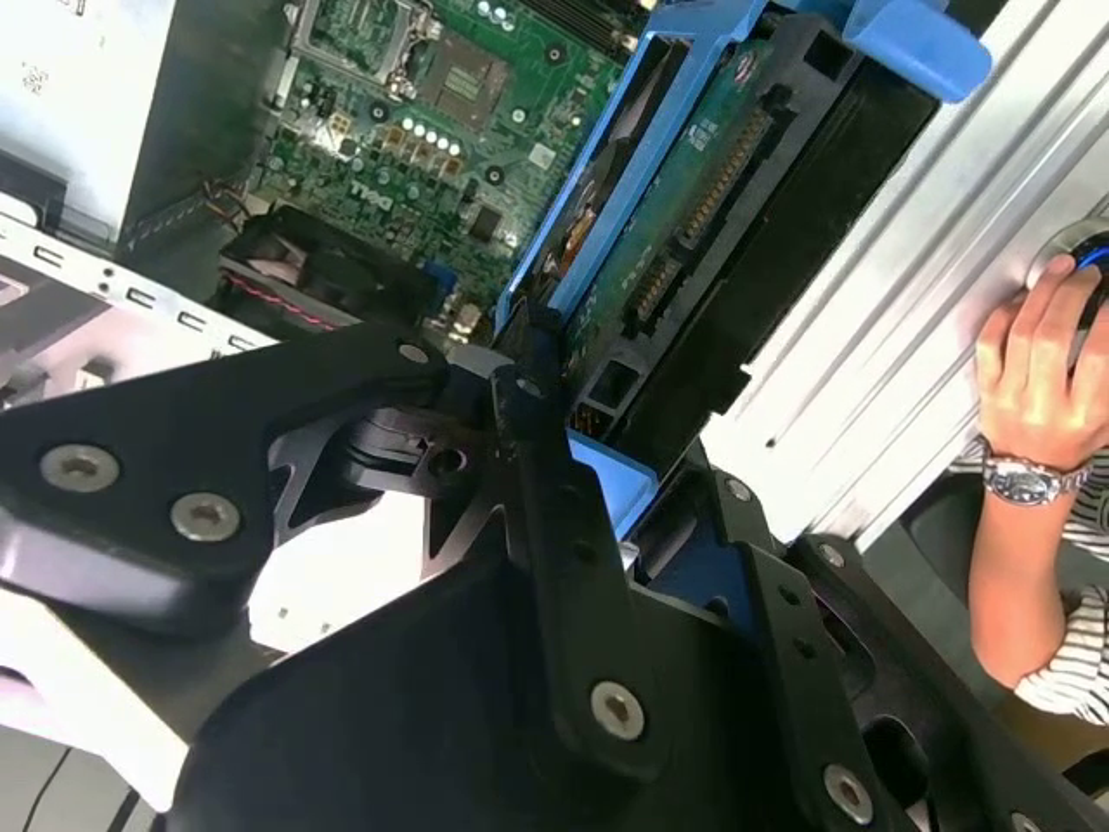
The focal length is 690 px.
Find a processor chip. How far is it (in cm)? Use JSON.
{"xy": [463, 82], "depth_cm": 38.7}
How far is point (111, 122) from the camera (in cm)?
26.6
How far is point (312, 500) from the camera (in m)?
0.104
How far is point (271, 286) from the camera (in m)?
0.297
